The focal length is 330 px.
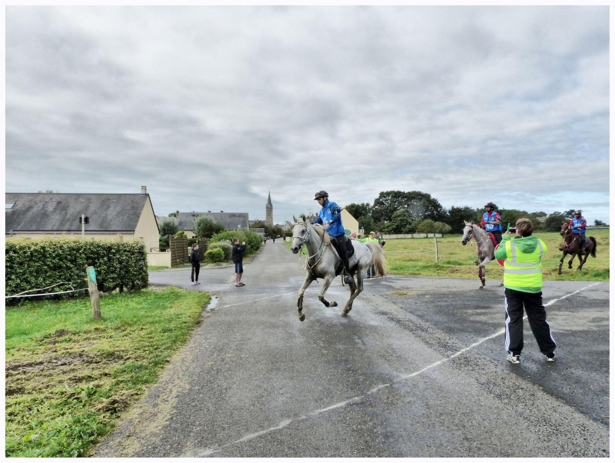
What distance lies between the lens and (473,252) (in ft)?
96.7

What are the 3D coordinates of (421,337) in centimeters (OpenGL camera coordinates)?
(209, -194, -599)

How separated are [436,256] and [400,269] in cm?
397

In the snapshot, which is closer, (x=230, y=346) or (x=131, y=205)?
(x=230, y=346)

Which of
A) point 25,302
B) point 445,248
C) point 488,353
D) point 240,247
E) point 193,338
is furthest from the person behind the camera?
point 445,248

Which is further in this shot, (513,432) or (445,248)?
(445,248)

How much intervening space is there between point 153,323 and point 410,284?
9100 mm

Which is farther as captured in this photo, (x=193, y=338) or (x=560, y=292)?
(x=560, y=292)

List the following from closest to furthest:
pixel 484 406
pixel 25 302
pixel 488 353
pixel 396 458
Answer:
pixel 396 458, pixel 484 406, pixel 488 353, pixel 25 302

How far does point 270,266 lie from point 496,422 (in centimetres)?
2008

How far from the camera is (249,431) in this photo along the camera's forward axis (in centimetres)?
314

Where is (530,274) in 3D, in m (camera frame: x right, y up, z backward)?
(3.15, -0.60, -4.64)

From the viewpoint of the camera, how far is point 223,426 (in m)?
3.25

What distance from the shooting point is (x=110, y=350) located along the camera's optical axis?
5.64 metres

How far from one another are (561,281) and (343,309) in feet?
33.3

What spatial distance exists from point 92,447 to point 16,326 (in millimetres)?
6217

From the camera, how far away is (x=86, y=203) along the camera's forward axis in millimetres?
36250

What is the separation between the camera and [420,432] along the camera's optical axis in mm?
3053

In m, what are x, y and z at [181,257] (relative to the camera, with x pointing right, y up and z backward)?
(-10.47, -2.19, -27.20)

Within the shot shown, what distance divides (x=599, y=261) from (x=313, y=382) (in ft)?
73.5

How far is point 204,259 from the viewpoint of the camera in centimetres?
2770

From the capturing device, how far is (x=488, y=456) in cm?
274

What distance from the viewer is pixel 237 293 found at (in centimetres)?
1189
